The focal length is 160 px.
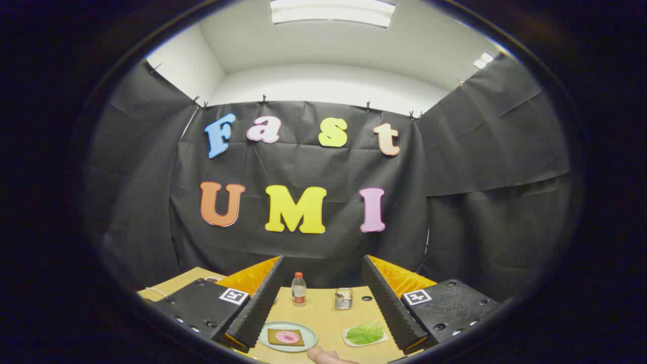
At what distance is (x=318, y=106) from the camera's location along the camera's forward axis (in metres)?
1.119

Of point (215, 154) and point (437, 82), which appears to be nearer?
point (215, 154)

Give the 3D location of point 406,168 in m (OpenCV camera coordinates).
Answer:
(0.554, -0.136, 1.056)

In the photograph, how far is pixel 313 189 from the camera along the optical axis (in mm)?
977

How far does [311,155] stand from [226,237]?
818 millimetres

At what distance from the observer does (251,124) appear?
39.99 inches

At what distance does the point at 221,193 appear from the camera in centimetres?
87.7

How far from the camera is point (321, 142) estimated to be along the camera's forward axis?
1.053m

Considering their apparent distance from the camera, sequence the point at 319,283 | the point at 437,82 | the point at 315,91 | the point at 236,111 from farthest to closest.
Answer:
the point at 437,82, the point at 315,91, the point at 236,111, the point at 319,283

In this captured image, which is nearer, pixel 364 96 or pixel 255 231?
pixel 255 231

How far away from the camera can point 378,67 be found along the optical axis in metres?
1.497

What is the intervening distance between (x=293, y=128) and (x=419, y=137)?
96.2cm

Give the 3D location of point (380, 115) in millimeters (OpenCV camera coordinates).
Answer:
(429, -656, 1169)

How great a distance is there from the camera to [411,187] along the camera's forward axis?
1013 millimetres

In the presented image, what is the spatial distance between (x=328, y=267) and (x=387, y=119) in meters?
1.303

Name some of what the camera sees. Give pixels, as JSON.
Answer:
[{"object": "round pink slice", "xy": [288, 336]}]

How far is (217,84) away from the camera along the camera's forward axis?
1296 millimetres

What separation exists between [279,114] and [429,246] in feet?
4.997
